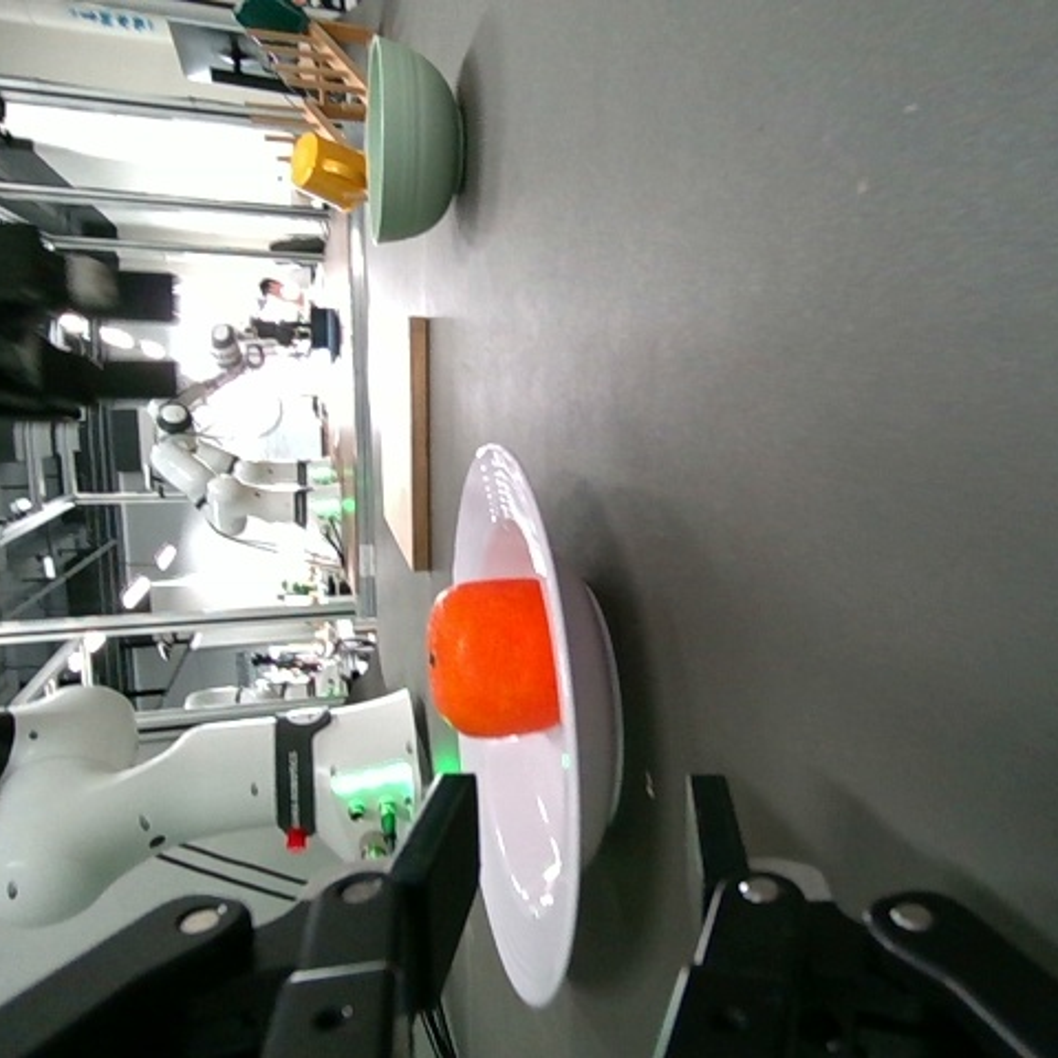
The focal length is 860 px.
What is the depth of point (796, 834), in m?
0.204
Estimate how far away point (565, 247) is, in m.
0.365
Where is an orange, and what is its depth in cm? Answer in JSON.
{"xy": [490, 638], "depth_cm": 32.0}
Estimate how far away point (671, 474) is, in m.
0.268
